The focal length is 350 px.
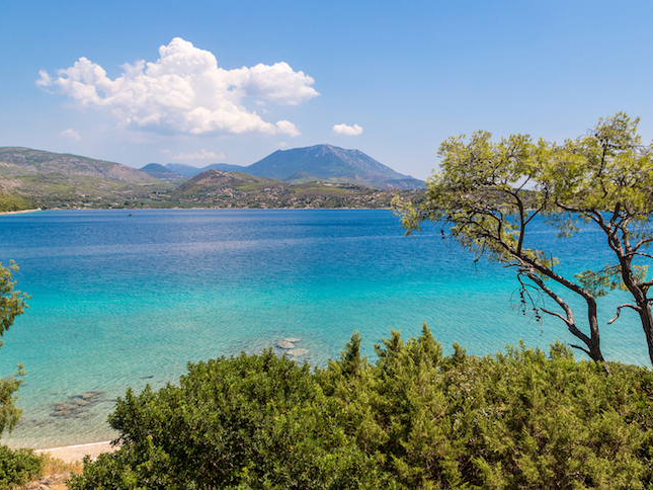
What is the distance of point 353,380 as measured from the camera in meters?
9.26

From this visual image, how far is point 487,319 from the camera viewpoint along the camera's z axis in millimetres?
26023

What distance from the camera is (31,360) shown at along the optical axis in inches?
929

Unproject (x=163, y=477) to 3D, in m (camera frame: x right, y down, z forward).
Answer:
(-2.33, 3.40, 5.48)

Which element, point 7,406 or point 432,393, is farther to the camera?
point 7,406

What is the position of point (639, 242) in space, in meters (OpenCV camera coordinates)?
(9.84, -0.07, 9.99)

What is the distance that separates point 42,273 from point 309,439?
56228 mm

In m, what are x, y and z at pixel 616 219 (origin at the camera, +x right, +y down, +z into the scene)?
(8.87, -0.78, 9.80)

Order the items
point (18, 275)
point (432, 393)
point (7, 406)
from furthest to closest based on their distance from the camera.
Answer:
point (18, 275), point (7, 406), point (432, 393)

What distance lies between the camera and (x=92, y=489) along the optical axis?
5.73 metres

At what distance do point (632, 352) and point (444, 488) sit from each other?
2141 cm

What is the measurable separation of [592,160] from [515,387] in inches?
311

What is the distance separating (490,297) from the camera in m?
31.5

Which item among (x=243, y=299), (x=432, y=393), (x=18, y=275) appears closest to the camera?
(x=432, y=393)

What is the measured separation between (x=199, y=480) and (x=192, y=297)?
33.0 metres

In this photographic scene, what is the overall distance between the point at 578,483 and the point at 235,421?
5116 millimetres

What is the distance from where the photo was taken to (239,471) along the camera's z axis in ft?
17.7

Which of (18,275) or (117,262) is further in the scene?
(117,262)

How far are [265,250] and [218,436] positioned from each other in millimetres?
63508

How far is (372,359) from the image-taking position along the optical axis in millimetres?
20962

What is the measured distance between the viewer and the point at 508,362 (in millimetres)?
8708

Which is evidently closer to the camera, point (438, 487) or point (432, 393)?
point (438, 487)

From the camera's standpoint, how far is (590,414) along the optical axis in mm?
5804
